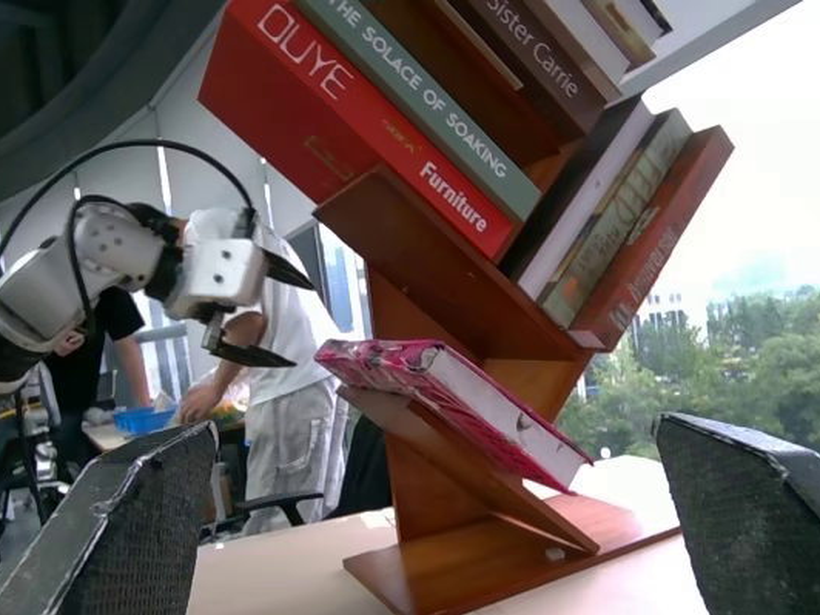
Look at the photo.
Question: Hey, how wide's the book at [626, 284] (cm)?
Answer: 3.2 cm.

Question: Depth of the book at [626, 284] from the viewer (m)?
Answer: 0.436 m.

